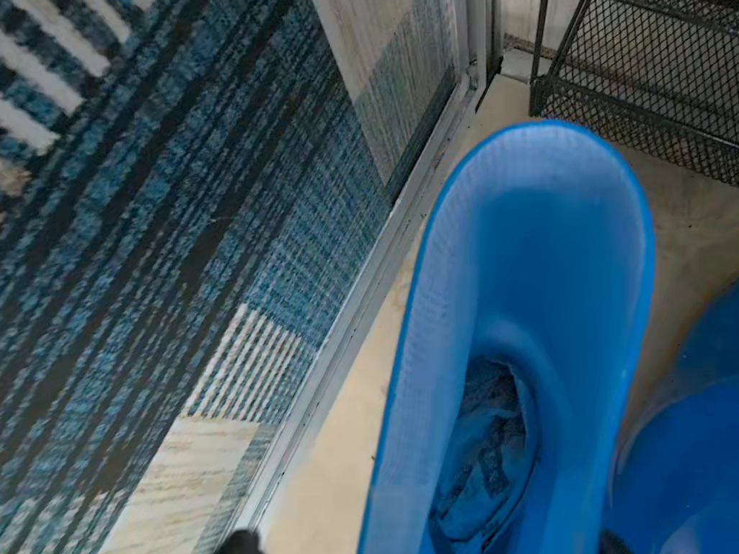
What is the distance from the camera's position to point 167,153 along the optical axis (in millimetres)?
216

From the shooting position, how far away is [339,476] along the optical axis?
1.179 feet

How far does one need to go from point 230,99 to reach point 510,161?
0.548 ft

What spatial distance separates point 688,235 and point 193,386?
35.7cm

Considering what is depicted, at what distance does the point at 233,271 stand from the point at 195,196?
5.7cm

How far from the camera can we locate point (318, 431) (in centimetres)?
37.5

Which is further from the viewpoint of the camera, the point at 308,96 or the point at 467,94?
the point at 467,94

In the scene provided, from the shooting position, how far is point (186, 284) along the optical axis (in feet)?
0.838

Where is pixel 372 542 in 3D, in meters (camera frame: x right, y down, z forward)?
(0.001, 0.045, 0.087)

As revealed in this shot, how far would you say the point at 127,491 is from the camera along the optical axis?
0.919 ft

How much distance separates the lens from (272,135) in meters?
0.268

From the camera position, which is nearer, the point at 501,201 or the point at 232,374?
the point at 501,201

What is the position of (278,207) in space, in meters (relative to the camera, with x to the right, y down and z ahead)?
(-0.052, -0.039, 0.298)

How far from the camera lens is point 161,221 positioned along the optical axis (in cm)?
22.7

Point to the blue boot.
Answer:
(505, 312)

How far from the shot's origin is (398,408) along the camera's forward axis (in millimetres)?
93

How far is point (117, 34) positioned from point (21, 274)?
84 mm
